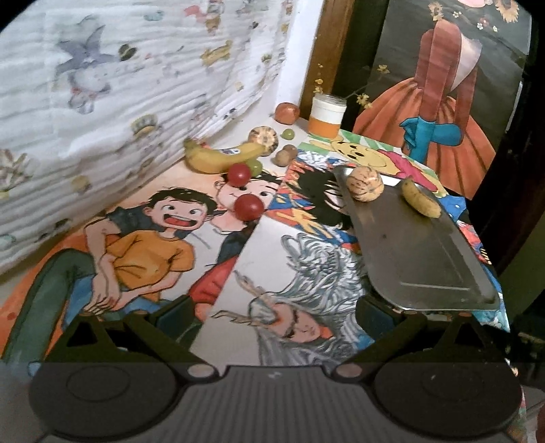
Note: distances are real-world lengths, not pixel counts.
d(point (451, 223), point (440, 60)): 70.4 centimeters
camera-to-point (281, 311) distance: 18.3 centimeters
point (440, 60) camera distance: 57.5 centimeters
